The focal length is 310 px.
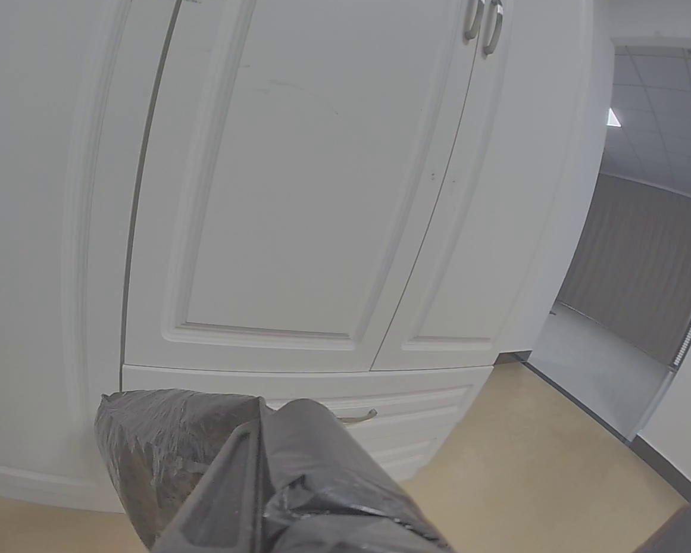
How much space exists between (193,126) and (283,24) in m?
0.152

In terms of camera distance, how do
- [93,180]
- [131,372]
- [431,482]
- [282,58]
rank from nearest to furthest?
[93,180]
[282,58]
[131,372]
[431,482]

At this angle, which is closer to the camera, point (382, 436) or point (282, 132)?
point (282, 132)

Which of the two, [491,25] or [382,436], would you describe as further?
[382,436]

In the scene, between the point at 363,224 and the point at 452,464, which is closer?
the point at 363,224

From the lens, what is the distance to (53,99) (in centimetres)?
18.6

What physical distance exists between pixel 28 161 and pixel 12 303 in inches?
6.85

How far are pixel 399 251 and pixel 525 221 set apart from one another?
1.068 ft

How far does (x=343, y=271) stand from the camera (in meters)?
0.431

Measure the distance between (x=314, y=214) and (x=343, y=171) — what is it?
64 mm

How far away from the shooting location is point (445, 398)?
2.323 feet

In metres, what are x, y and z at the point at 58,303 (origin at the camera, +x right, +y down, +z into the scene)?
(-0.327, 0.035, 0.258)

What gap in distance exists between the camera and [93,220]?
25.1 centimetres

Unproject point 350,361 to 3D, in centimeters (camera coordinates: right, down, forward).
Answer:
(1.1, 13.9, 50.9)

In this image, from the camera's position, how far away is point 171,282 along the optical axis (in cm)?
32.0

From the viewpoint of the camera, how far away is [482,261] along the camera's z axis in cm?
57.4

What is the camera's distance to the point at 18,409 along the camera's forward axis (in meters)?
0.265

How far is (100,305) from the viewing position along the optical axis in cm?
28.6

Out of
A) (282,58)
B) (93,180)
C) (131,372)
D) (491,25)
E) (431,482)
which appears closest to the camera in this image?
(93,180)

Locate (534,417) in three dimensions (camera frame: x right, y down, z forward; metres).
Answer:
(1.028, 0.725, 1.492)

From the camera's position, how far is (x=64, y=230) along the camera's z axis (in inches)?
9.34

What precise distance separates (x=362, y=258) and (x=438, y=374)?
1.170ft

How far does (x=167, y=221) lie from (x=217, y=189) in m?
0.066
